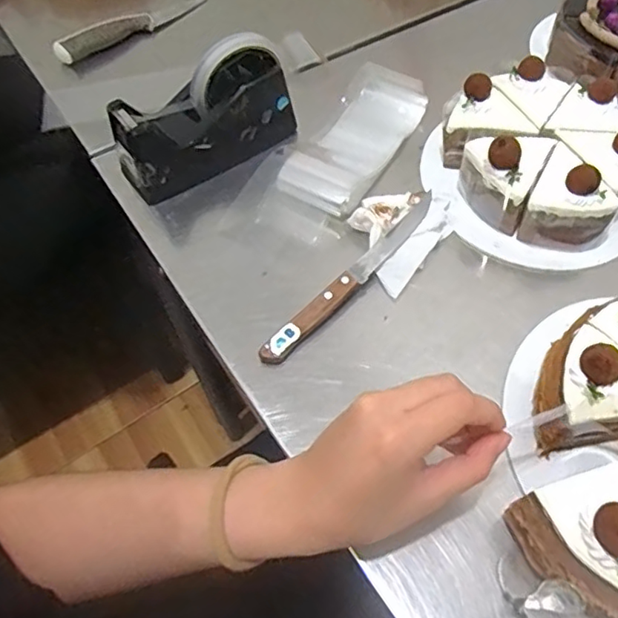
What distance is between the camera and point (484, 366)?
42.7 centimetres

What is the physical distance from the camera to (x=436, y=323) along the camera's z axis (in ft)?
1.459

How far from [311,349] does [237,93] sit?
8.90 inches

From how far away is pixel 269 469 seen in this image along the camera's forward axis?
0.356m

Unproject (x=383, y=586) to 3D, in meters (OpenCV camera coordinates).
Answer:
(0.046, 0.163, 0.364)

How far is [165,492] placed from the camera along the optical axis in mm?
372

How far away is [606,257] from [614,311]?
103mm

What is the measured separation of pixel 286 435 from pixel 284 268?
13.4cm

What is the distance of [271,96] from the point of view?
50.5cm

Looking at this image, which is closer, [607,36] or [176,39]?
[607,36]

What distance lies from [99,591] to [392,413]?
201mm

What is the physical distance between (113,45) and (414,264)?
16.72 inches

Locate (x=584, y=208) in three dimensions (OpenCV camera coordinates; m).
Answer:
(0.220, -0.080, 0.426)

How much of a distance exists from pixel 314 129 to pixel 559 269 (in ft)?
0.855

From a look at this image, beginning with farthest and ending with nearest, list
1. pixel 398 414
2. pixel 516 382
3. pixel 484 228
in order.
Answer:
pixel 484 228 → pixel 516 382 → pixel 398 414

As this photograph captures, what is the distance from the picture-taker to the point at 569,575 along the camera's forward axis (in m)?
0.319

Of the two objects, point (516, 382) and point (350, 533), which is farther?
point (516, 382)

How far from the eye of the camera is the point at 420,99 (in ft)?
1.776

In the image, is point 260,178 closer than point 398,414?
No

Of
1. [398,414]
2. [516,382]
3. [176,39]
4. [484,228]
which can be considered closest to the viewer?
[398,414]

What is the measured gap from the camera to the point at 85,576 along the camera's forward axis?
1.205 feet

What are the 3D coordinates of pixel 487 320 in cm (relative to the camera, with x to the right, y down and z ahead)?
(14.3, 0.9, 44.9)

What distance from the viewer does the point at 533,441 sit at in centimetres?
39.0
